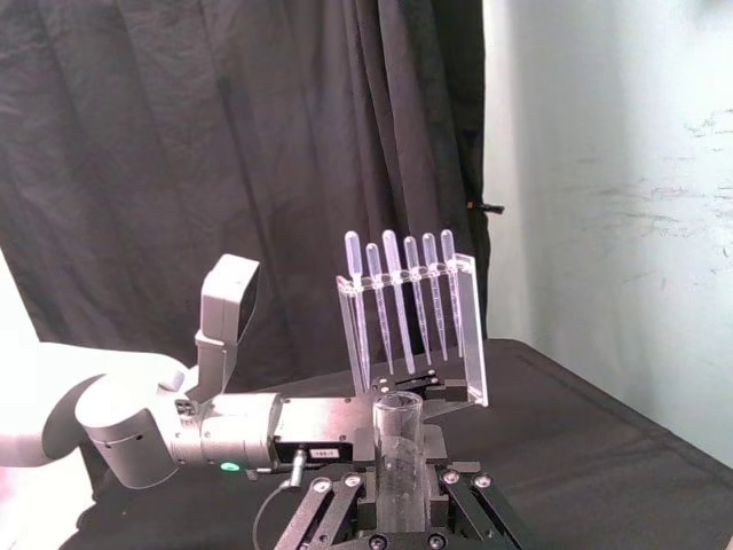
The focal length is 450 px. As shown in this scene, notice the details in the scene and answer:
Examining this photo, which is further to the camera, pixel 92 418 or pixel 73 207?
pixel 73 207

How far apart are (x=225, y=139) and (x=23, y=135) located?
537mm

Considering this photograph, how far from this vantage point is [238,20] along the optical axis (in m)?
1.083

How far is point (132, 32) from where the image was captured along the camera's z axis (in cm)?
110.1

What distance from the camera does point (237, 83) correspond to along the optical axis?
43.92 inches

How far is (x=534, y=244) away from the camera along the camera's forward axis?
1.206 metres

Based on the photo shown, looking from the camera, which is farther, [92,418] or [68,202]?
[68,202]

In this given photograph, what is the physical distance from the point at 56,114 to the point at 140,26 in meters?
0.316

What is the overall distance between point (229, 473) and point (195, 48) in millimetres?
1022

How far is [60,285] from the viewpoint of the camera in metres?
1.254

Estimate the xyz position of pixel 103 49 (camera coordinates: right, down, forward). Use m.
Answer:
(-0.666, -0.580, 1.113)

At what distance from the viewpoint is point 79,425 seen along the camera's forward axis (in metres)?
0.379

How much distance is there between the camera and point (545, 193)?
1.101 meters

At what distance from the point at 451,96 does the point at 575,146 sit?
0.306 metres

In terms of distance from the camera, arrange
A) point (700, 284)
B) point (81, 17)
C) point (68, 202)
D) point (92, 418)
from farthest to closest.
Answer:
point (68, 202)
point (81, 17)
point (700, 284)
point (92, 418)

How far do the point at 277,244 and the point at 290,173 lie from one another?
189 mm

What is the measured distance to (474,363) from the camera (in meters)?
0.577

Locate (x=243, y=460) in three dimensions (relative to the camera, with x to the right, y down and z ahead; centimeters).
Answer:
(-9.5, 13.3, 33.6)

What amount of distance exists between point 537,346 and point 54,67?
1484 millimetres

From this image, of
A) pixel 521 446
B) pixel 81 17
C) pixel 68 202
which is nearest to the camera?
pixel 521 446

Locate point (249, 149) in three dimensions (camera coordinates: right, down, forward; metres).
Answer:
(-0.311, -0.340, 1.151)

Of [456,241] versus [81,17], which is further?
[81,17]

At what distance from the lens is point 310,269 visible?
3.986 ft
